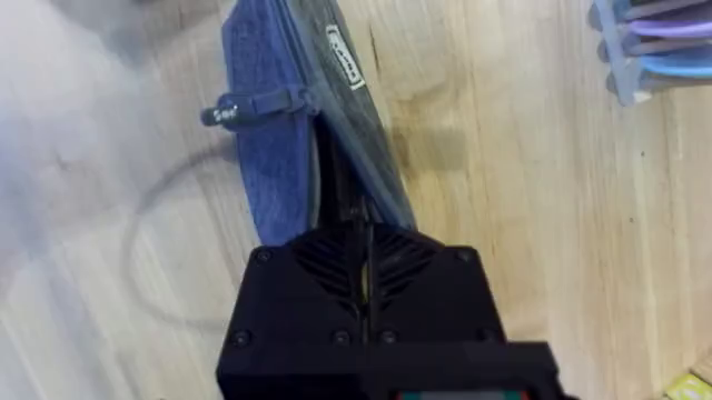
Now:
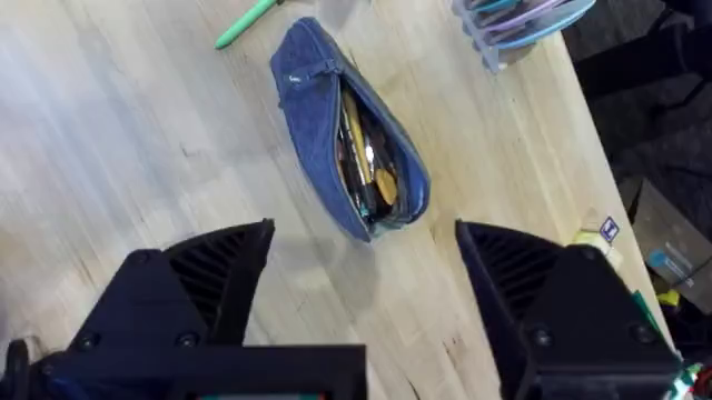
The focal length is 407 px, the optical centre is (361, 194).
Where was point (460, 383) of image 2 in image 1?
out of view
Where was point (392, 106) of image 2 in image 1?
[424, 135]
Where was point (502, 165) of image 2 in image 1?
[589, 255]
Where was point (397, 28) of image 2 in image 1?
[467, 0]
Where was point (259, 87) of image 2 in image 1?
[199, 73]
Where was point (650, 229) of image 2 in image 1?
out of view
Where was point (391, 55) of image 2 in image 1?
[443, 46]
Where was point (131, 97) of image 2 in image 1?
out of view
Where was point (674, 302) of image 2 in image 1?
out of view
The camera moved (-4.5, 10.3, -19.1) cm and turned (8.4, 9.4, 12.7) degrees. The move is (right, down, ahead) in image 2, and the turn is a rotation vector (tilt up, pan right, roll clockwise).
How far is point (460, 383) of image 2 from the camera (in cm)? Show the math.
In image 1: out of view, so can't triangulate
Depth by eye ~ 51.7 cm
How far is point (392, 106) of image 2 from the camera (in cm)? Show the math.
In image 1: (424, 135)
Lens distortion: small
Corrected for the turn = (424, 135) rotated by (-8.4, -9.4, -12.7) degrees = (349, 190)
Disparity in y = 190 - 106 = 84 px
Pixels from centre = 190 - 194 = -4 px
Depth = (focal length * move down - pixels from centre * move ahead) / disparity = (407 * 10.3 - (-4) * (-19.1)) / 84 = (4192.1 - 76.4) / 84 = 4115.7 / 84 = 49.0 cm
